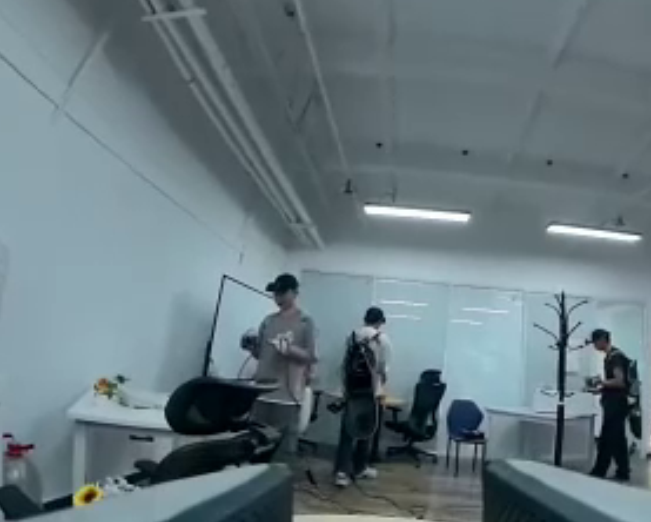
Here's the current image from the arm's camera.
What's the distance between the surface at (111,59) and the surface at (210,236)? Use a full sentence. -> The vector from the surface at (111,59) to the surface at (210,236) has a length of 5.5 feet.
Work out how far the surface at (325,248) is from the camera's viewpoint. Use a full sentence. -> In this image, the depth of the surface at (325,248) is roughly 17.2 feet.
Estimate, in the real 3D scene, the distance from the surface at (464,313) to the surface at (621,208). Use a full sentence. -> The distance separating the surface at (464,313) and the surface at (621,208) is roughly 9.2 feet.
